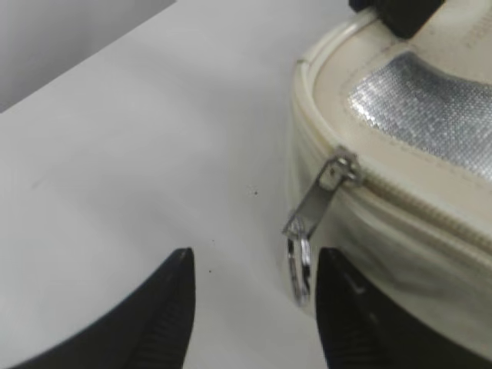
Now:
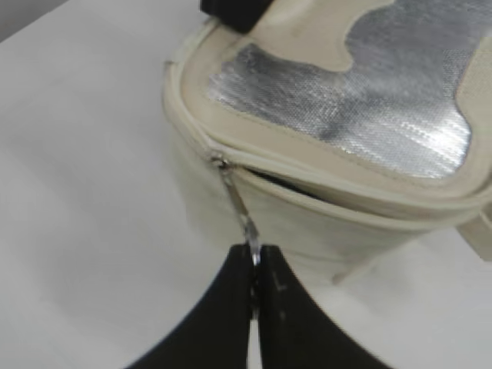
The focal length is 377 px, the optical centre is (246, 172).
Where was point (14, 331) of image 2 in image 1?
out of view
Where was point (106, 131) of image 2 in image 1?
[187, 202]
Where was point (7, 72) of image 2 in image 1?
[63, 128]
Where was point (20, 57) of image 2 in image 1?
[78, 110]
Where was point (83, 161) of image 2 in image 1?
[162, 241]
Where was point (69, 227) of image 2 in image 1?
hidden
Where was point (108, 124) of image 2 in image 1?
[188, 193]
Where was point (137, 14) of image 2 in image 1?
[210, 61]
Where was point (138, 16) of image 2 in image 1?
[212, 64]
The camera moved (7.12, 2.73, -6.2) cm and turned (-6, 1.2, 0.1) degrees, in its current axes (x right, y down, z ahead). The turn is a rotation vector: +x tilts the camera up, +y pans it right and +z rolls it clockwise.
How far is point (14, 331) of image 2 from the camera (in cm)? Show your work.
Same point in image 1: out of view, so can't triangulate
Depth ≈ 23.9 cm
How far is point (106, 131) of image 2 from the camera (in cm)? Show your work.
Same point in image 1: (187, 202)
Lens distortion: small
Corrected for the turn = (187, 202) rotated by (6, -1.2, -0.1) degrees = (179, 163)
Parallax in x = 179 - 106 = 73 px
Pixels from centre = 179 - 246 = -67 px
Depth = (focal length × move right - pixels from centre × move ahead) / parallax = (377 × 7.12 - (-67) × (-6.2)) / 73 = (2684.24 - 415.4) / 73 = 2268.84 / 73 = 31.1 cm
